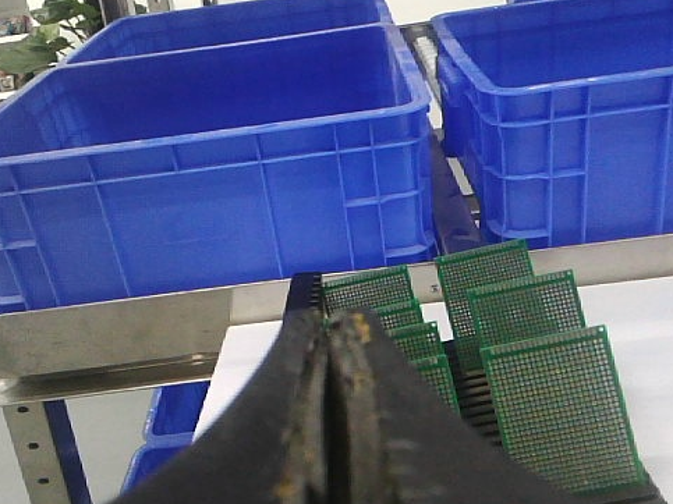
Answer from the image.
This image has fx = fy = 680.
The camera sees the spot at pixel (546, 78) at a depth of 827 millimeters.
The camera is separated from the spot at pixel (259, 475) by 70 millimeters.
The spot at pixel (617, 301) is at a depth of 563 millimeters.
The distance from the camera to the spot at pixel (365, 117) is 530 millimeters.
Looking through the camera, the spot at pixel (509, 333) is about 394 millimeters away.
Of the spot at pixel (144, 323) and the spot at pixel (219, 84), the one nearer the lens is the spot at pixel (144, 323).
